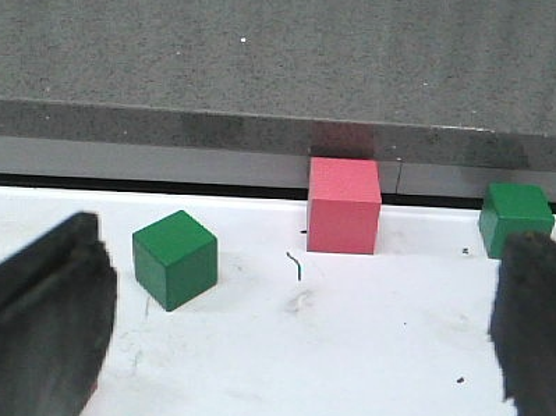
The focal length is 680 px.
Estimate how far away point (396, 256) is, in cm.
60.2
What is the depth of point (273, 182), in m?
0.656
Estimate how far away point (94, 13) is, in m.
0.761
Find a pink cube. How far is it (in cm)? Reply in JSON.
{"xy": [343, 185], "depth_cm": 58.5}
